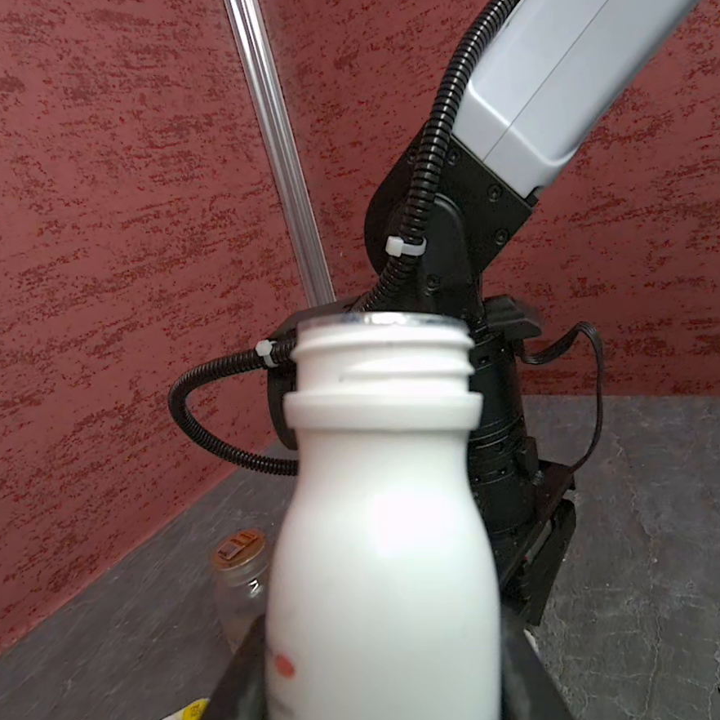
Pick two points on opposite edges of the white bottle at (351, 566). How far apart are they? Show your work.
Real span ≈ 3.0 cm
Edge pixels: (272, 566), (493, 566)
Span in the image = 493 − 272 = 221 px
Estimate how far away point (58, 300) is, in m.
0.570
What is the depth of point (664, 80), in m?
0.574
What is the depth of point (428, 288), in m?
0.231
